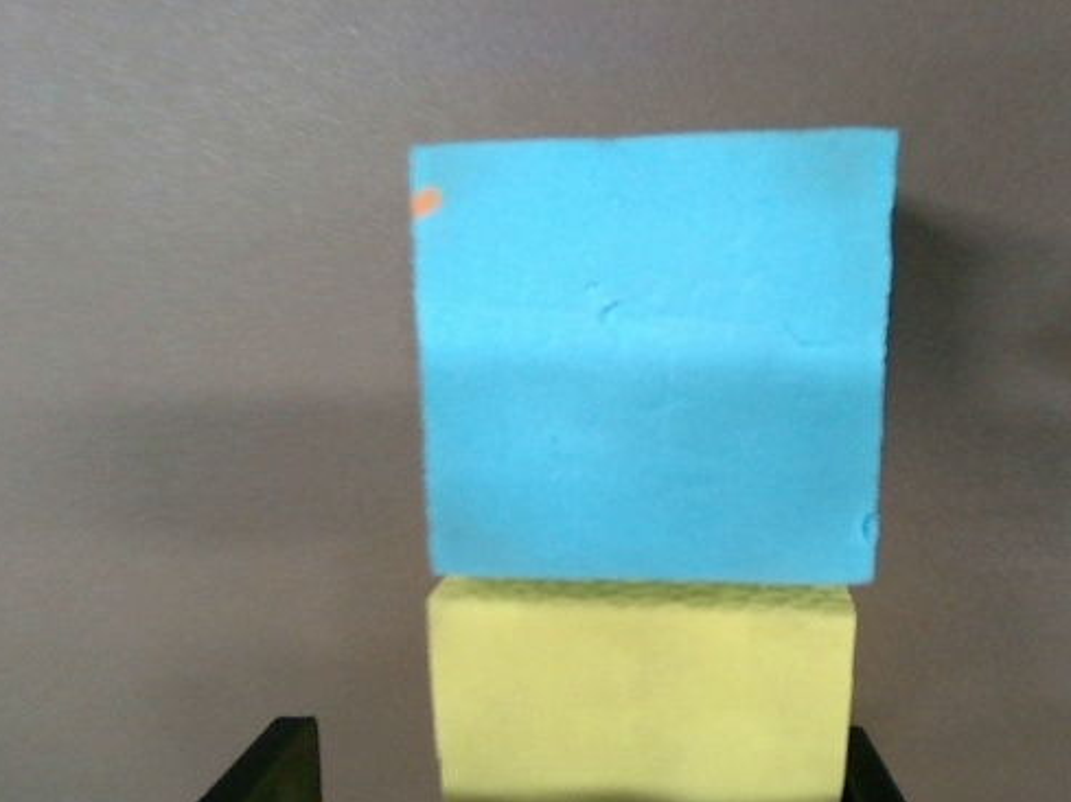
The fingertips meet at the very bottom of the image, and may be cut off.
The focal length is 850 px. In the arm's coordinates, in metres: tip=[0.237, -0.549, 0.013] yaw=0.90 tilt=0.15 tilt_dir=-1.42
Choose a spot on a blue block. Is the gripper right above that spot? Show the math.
Blue block: at (653, 310)
Spot straight below the gripper: (571, 766)
Offset right in the picture: about 0.020 m
Offset up in the picture: about 0.089 m
Picture right, in the arm's axes = (cos(yaw), sin(yaw)) = (cos(0.90), sin(0.90)) = (0.622, 0.783)
Picture up, in the arm's axes = (-sin(yaw), cos(yaw)) = (-0.783, 0.622)
Move = offset right * picture right + offset up * picture up = 0.020 * (0.622, 0.783) + 0.089 * (-0.783, 0.622) = (-0.057, 0.071) m
Goal = tip + move = (0.237, -0.549) + (-0.057, 0.071) = (0.180, -0.478) m
Distance to move = sqrt((-0.057)^2 + 0.071^2) = 0.091 m
Lined up (within 0.02 m)? 0.091 >= 0.02, so no
